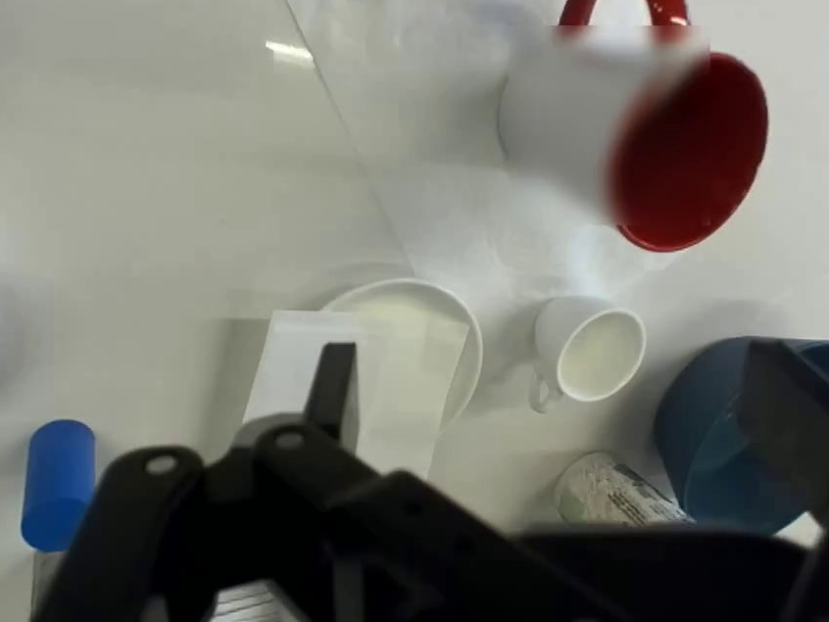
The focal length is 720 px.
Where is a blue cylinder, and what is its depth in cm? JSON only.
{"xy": [55, 493], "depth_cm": 31.3}
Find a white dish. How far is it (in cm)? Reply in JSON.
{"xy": [390, 297], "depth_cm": 40.1}
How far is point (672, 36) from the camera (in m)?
0.29
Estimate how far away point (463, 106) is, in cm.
37.3
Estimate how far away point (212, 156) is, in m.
0.34
